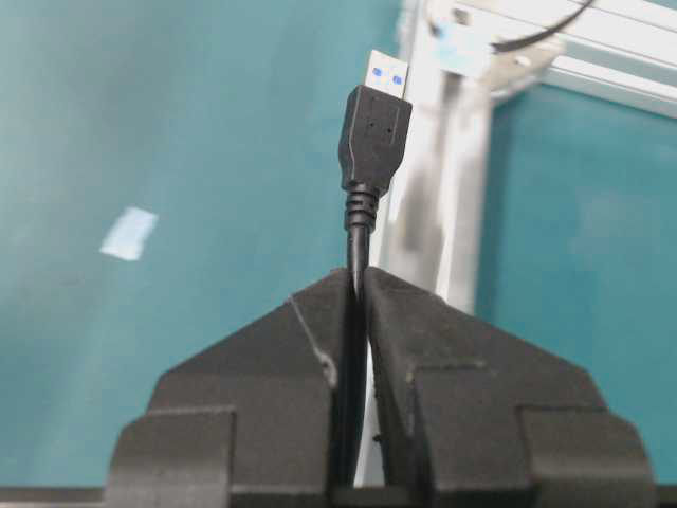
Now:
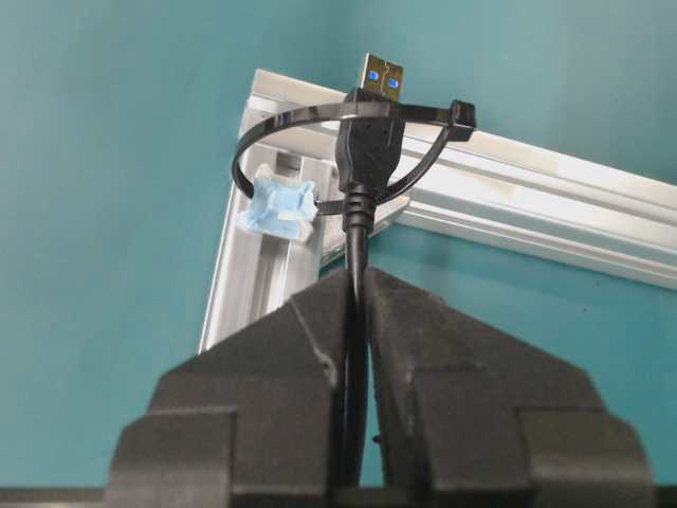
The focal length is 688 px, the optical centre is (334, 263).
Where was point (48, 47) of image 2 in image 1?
out of view
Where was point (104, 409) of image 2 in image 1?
[309, 218]
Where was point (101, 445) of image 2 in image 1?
[308, 245]
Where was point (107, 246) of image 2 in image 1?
[301, 92]
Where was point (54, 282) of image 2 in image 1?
[262, 118]
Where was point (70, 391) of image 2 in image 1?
[281, 203]
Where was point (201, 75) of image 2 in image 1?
out of view
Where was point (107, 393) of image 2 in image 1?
[310, 206]
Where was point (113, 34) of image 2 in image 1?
out of view
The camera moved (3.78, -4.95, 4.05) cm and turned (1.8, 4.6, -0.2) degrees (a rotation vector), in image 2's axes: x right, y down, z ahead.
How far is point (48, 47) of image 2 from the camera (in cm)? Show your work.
Match in image 1: out of view, so can't triangulate
Estimated depth ~ 22.9 cm
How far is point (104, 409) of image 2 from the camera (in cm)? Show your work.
Match in image 1: (309, 218)
Lens distortion: small
Without the rotation = (309, 218) rotated by (-1.8, -4.6, 0.2) degrees = (254, 239)
Shift in y = 239 - 409 = -170 px
Pixels from centre = 239 - 263 = -24 px
Depth = (focal length * move down - pixels from centre * move ahead) / shift = (688 * (-4.95) - (-24) * 4.05) / (-170) = (-3405.6 - (-97.2)) / (-170) = -3308.4 / (-170) = 19.5 cm
